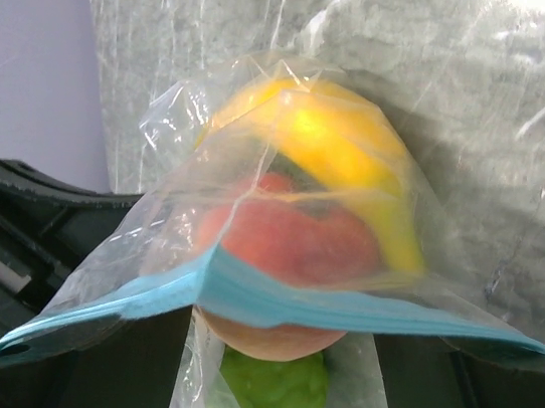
(1) Does the TCP fall short of the yellow banana seen at 340,139 after 5 cm along its heading?
Solution: no
(2) Are my finger tips less than 5 cm off from the green fruit seen at 280,397?
Solution: no
(3) Lateral shift needed to align the end effector with the yellow banana seen at 340,139, in centimetres? Tell me briefly.
Solution: Roughly 2.1 cm to the right.
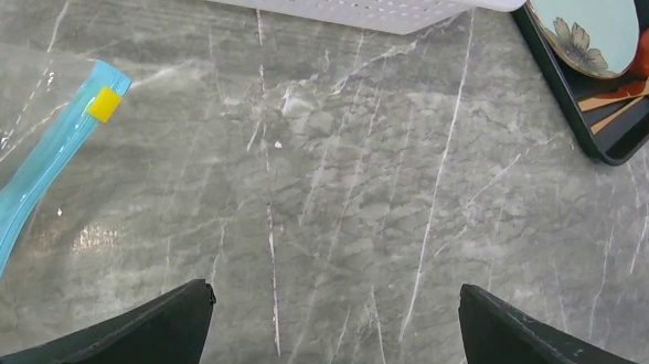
(4) Does the TCP fall short of the teal-blue zip strip seen at 60,143 after 9.2 cm along its heading?
Solution: no
(5) Lateral shift needed to align the end effector with the teal-blue zip strip seen at 60,143, in centimetres? Tell me briefly.
Solution: Roughly 12.2 cm to the left.
